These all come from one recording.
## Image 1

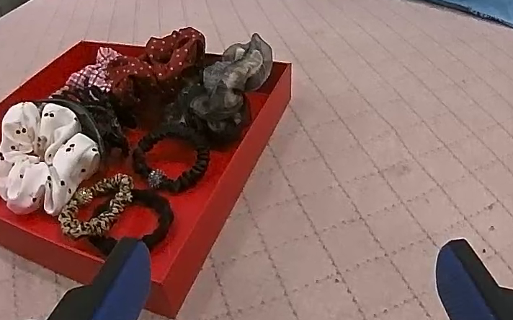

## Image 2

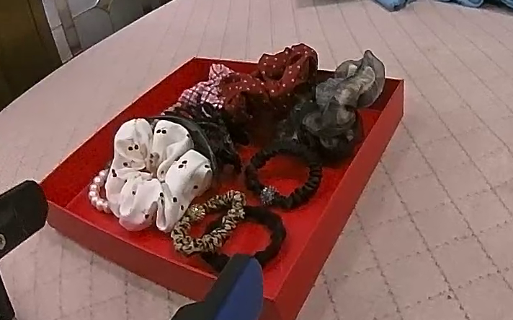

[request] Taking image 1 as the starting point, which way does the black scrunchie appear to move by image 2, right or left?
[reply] Right.
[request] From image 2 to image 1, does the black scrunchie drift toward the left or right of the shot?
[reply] Left.
